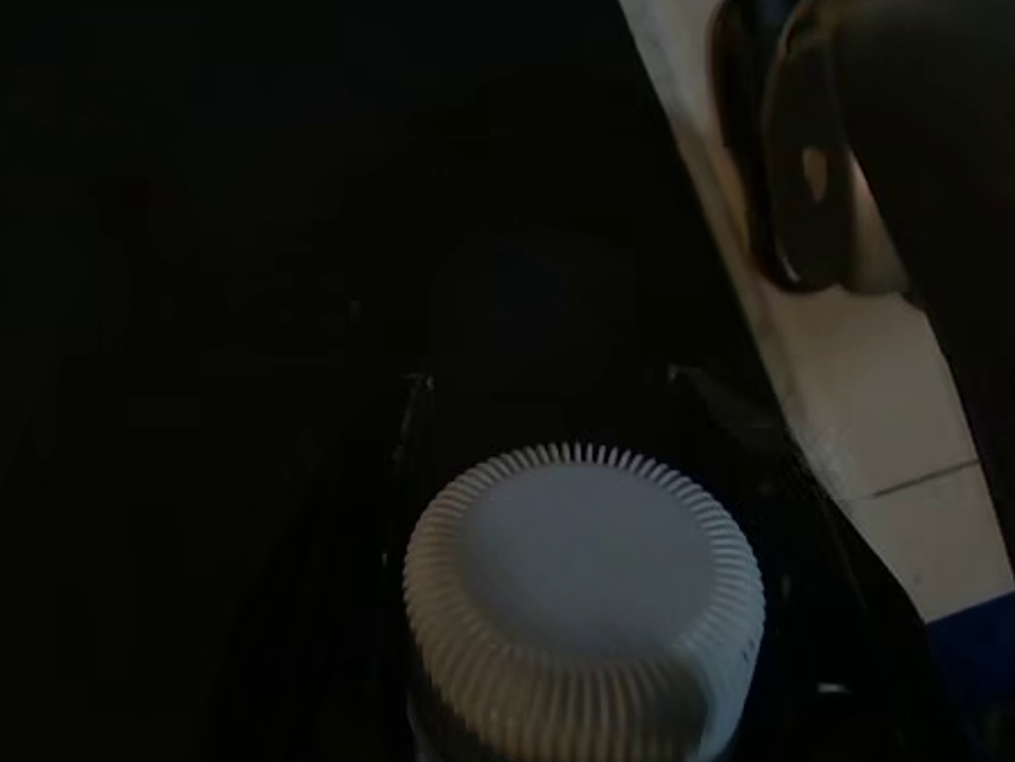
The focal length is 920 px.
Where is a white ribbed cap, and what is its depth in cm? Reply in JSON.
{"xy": [584, 591], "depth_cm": 6.8}
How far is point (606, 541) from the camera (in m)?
0.071
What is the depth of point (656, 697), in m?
0.069
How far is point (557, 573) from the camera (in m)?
0.069
